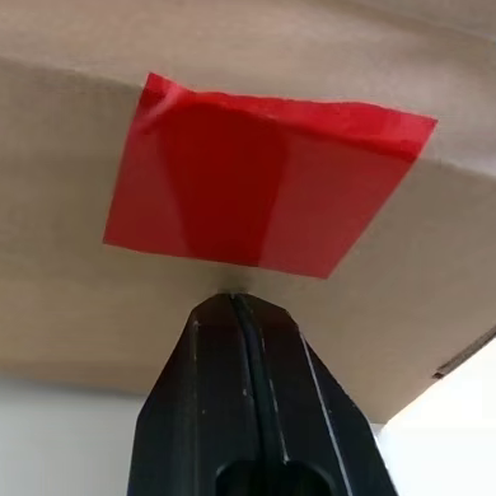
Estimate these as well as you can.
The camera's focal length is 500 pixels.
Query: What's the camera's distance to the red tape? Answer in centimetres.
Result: 7.3 cm
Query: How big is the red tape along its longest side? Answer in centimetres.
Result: 4.0 cm
